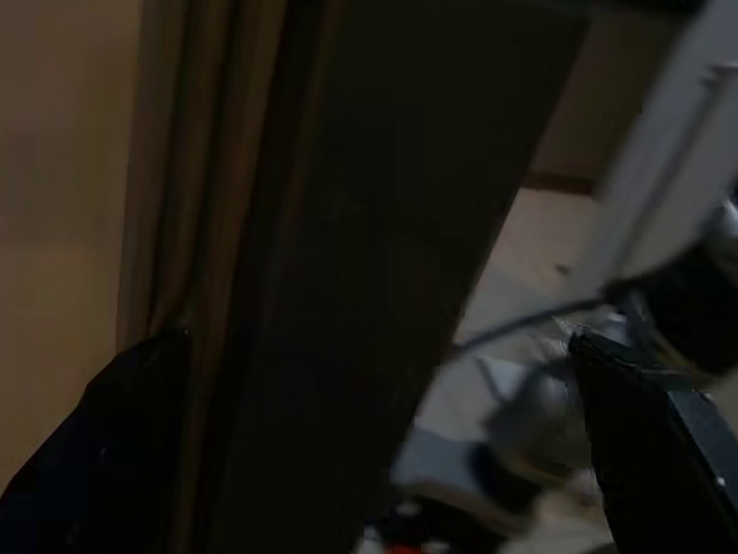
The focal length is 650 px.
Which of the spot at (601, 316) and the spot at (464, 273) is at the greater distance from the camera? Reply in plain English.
Looking at the spot at (601, 316) and the spot at (464, 273), the one further back is the spot at (601, 316).
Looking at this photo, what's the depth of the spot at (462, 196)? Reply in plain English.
From where the picture was taken, the spot at (462, 196) is about 3.4 in away.
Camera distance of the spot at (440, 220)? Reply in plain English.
The camera's distance to the spot at (440, 220) comes out to 3.5 in.
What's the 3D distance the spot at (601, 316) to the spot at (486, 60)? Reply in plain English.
A straight line from the spot at (601, 316) to the spot at (486, 60) would be 9.9 in long.
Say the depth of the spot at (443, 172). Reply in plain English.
The distance between the lens and the spot at (443, 172) is 3.3 in.
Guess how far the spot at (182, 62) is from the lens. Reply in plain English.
By my estimate, the spot at (182, 62) is 3.1 in from the camera.
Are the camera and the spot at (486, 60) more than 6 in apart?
no
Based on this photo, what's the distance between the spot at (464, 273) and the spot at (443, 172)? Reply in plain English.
Taking depth into account, the spot at (464, 273) and the spot at (443, 172) are 0.7 in apart.
